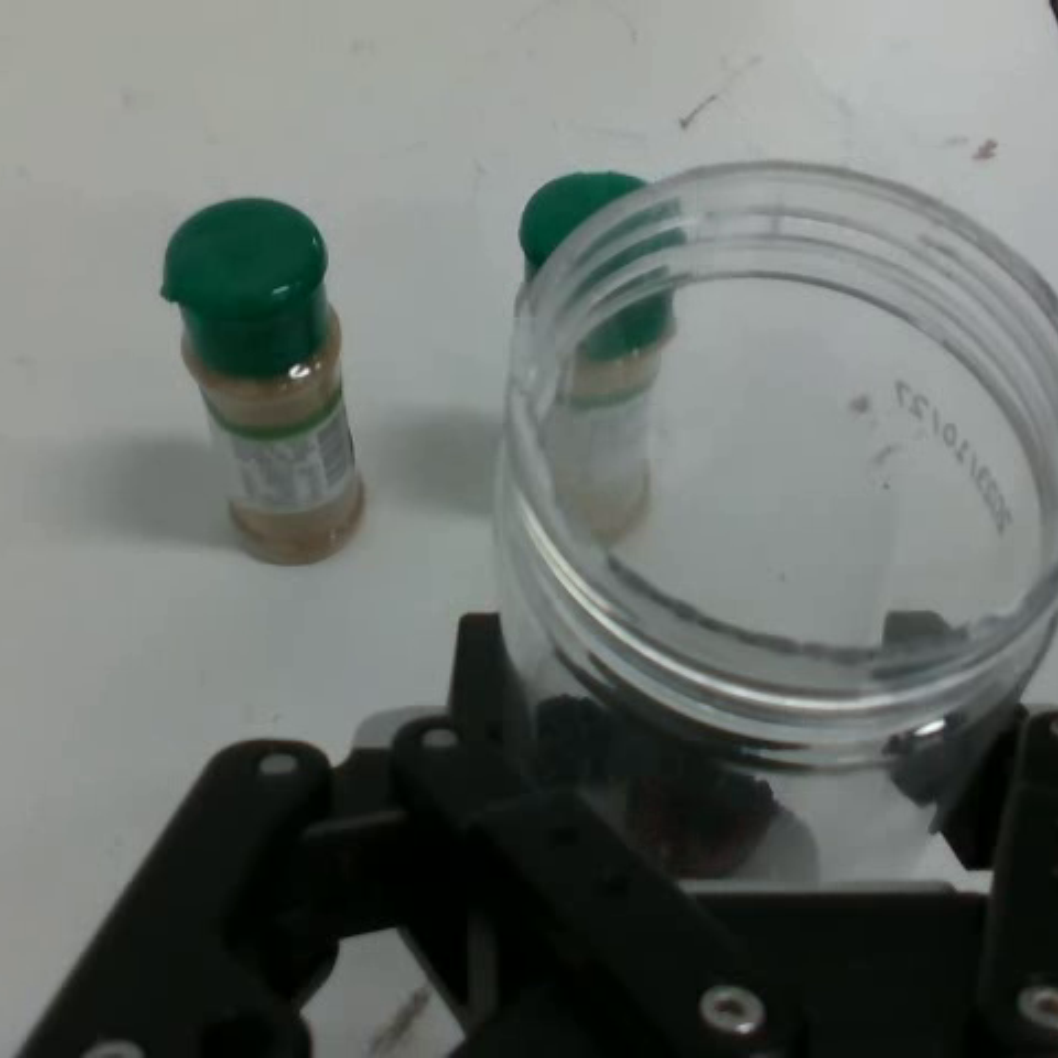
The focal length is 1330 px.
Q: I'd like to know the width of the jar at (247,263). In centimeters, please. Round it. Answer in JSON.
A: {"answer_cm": 3}
